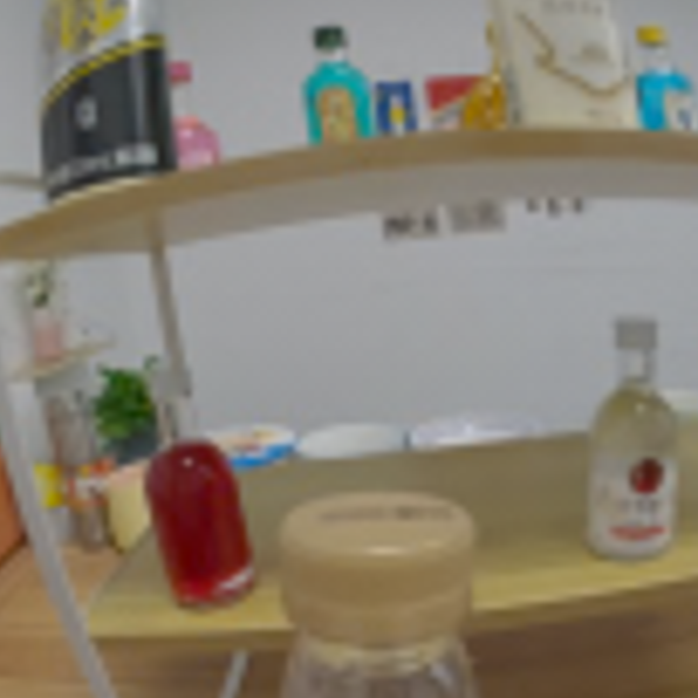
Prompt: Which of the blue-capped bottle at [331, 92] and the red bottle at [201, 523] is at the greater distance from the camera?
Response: Looks like the blue-capped bottle.

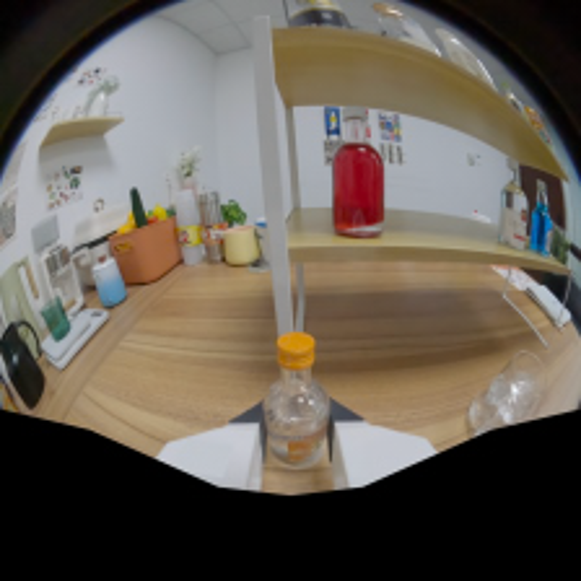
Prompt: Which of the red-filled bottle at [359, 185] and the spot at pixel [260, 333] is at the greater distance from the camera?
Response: Looks like the spot at pixel [260, 333].

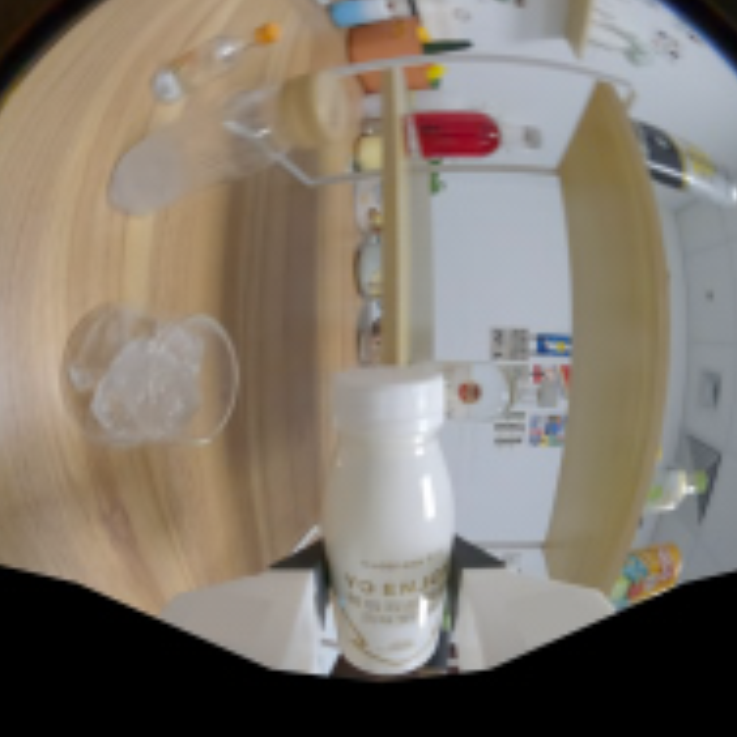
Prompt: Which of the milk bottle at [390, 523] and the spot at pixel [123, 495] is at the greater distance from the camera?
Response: Looks like the spot at pixel [123, 495].

